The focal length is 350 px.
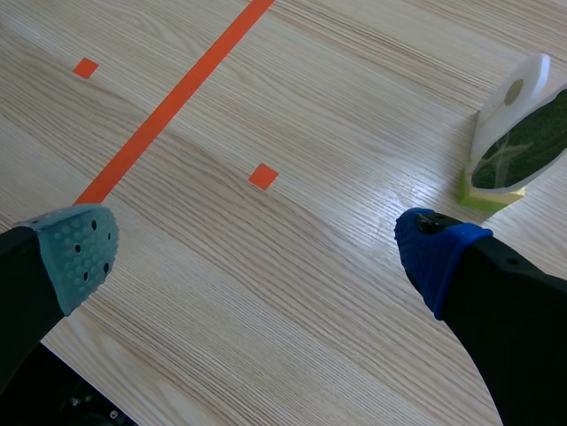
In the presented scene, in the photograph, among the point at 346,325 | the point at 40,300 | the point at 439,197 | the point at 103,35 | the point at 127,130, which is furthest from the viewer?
the point at 103,35

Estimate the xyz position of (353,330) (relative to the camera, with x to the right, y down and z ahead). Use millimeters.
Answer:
(51, 93, 270)

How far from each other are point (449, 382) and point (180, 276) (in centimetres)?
22.5

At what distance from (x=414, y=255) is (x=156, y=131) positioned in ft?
0.937

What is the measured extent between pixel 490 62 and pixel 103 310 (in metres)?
0.423

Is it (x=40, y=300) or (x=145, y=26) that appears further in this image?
(x=145, y=26)

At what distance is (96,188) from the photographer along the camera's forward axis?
0.307m

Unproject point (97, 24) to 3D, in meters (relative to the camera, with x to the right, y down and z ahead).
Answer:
(-0.205, -0.199, 0.364)

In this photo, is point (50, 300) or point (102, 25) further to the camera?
point (102, 25)

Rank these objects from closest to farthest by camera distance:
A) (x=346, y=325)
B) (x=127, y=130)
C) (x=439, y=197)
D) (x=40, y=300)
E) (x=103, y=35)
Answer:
(x=40, y=300) → (x=346, y=325) → (x=439, y=197) → (x=127, y=130) → (x=103, y=35)

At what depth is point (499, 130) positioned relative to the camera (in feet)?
0.835

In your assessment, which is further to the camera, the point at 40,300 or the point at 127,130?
the point at 127,130

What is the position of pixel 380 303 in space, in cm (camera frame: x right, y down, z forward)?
(7.3, 7.4, 27.5)

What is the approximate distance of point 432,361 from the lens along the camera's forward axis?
262 mm

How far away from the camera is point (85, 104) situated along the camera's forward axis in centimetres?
33.4

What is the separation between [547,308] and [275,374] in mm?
233

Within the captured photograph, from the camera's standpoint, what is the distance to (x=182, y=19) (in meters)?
0.364

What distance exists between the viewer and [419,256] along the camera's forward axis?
10.4cm

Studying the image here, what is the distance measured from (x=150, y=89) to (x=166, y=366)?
253 millimetres

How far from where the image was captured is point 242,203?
0.302 metres

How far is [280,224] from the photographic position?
296 millimetres

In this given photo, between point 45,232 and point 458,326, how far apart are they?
0.106 meters

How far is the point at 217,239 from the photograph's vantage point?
0.293m
